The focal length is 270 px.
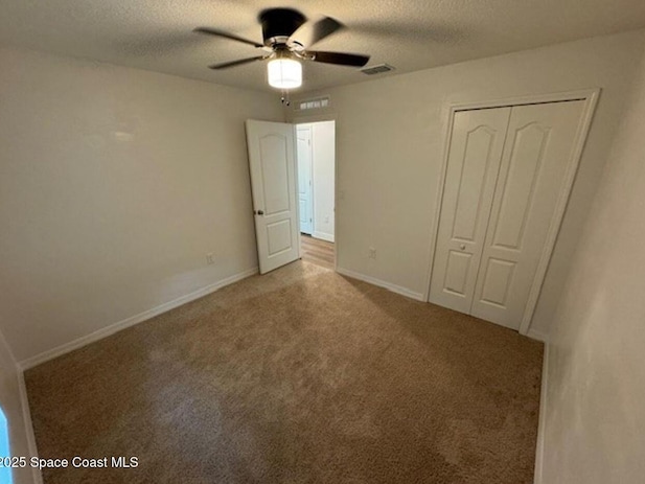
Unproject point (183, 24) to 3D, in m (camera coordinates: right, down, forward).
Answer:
(-0.80, -1.26, 1.55)

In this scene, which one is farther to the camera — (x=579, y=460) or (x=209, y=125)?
(x=209, y=125)

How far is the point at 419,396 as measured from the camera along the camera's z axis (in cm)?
186

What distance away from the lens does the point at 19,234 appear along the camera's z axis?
1942mm

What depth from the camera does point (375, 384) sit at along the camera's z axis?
1.96 meters

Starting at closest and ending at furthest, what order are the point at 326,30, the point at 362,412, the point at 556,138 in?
1. the point at 326,30
2. the point at 362,412
3. the point at 556,138

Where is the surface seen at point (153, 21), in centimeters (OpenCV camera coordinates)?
(-95, -124, 150)

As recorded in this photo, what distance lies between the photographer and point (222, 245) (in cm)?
328

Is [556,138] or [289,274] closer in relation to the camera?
[556,138]

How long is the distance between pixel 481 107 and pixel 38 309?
3.95 m

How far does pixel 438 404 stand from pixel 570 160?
1.98 m

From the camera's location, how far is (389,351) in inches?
89.6

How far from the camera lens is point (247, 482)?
1369 mm

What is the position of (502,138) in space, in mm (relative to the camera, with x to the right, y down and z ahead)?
(1479, -854, 2268)

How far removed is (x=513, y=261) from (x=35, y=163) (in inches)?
153

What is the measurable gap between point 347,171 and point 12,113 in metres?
2.81

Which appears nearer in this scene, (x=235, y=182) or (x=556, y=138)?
(x=556, y=138)

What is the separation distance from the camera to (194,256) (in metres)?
3.04

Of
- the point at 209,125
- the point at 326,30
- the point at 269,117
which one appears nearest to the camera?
the point at 326,30

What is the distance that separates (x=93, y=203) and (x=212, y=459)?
2.15 meters

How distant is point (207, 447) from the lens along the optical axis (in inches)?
60.2

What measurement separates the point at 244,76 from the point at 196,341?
253 centimetres

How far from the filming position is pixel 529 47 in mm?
1984
